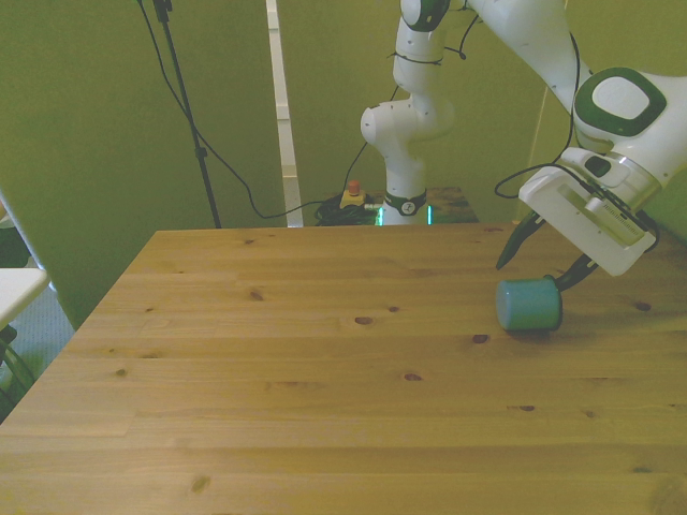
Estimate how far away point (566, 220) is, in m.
0.61
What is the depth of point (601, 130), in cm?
58.8
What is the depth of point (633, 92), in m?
0.56
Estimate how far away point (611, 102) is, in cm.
57.0
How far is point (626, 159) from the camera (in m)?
0.57
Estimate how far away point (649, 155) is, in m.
0.55
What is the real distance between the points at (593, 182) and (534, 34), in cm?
27.3
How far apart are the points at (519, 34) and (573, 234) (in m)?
0.33
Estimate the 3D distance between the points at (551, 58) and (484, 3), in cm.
14.4
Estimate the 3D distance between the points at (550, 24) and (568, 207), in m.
0.30
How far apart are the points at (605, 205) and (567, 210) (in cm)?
4.8
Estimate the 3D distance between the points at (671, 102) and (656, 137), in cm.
4.8
